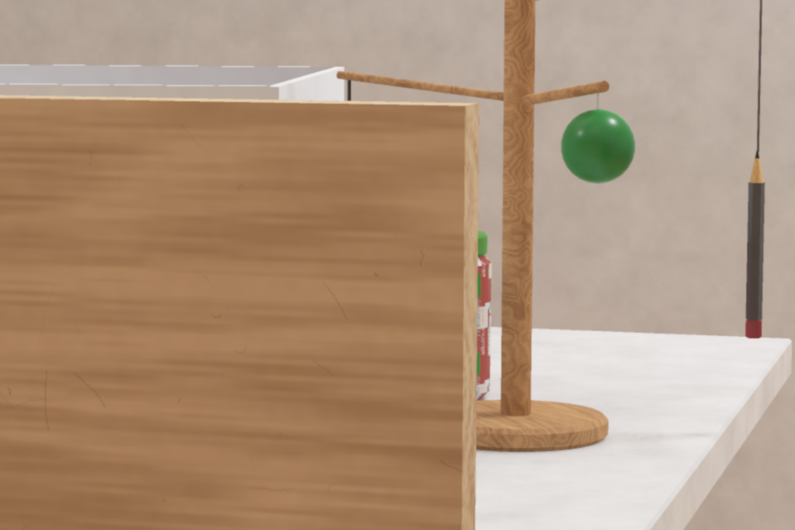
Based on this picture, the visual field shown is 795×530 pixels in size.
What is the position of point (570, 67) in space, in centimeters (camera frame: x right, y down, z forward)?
(27.5, -31.4, 395.0)

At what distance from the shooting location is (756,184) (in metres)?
1.53

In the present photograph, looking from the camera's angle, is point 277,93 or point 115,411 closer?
point 115,411

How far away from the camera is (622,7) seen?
3.90 m

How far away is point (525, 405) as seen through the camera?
1.53m

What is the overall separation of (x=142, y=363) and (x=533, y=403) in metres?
0.76

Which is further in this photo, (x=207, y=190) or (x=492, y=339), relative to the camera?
(x=492, y=339)

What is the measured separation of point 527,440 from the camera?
147.9 cm

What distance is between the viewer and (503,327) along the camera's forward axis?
1525 millimetres

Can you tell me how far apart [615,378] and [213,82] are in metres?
0.36

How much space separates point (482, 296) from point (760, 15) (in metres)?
0.27

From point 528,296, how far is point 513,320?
0.056 ft

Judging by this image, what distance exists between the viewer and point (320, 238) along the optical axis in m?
0.81

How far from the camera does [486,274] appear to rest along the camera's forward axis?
1.66m

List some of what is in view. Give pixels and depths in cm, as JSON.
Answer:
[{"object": "pencil", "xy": [755, 252], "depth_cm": 153.7}]

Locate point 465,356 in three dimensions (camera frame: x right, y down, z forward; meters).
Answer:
(0.022, 0.030, 0.808)

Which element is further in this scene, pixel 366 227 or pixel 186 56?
pixel 186 56

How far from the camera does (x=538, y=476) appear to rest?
1408 mm
